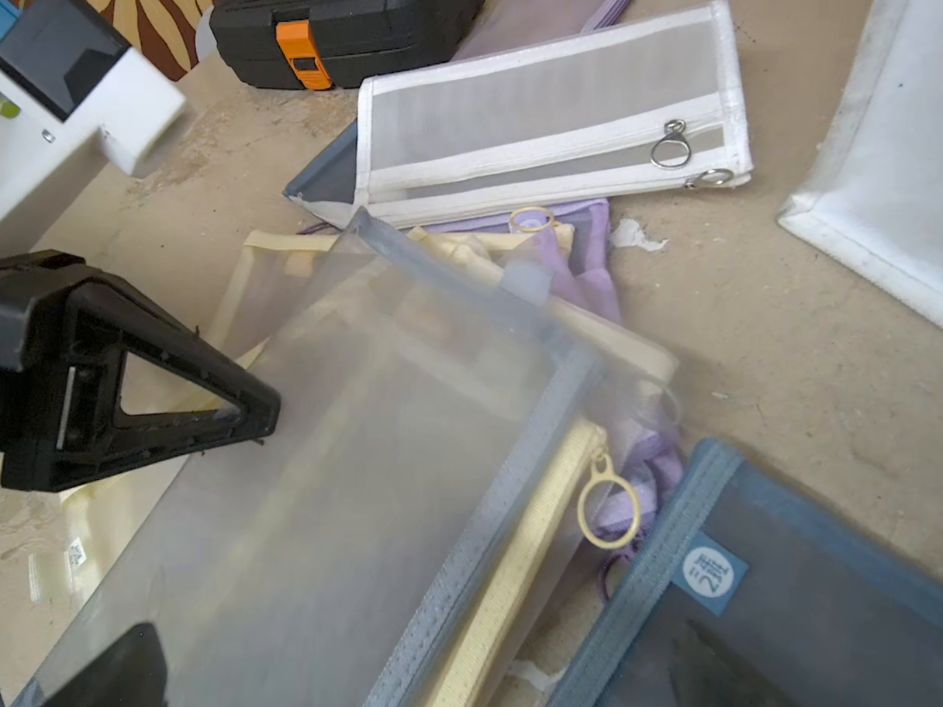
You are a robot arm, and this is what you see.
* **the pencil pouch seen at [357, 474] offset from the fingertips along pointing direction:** 4.5 inches
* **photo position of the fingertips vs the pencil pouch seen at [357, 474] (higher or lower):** lower
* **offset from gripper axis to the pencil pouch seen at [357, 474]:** 1.0 inches to the left, then 2.1 inches down
